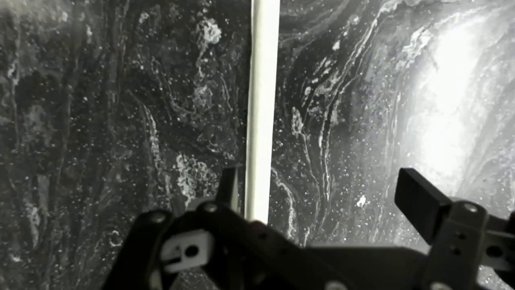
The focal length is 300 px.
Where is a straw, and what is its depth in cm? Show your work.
Position in the image: (262, 100)
Endpoints: (247, 111), (274, 112)
Size in pixels = sqrt((274 - 247)**2 + (112 - 111)**2) = 27 px
Physical size ~ 1.8 cm
Depth = focal length * physical size / size in pixels = 300 * 1.8 / 27 = 20.0 cm
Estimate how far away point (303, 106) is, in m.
0.201
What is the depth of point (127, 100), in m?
0.207
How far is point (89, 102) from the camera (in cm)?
20.9
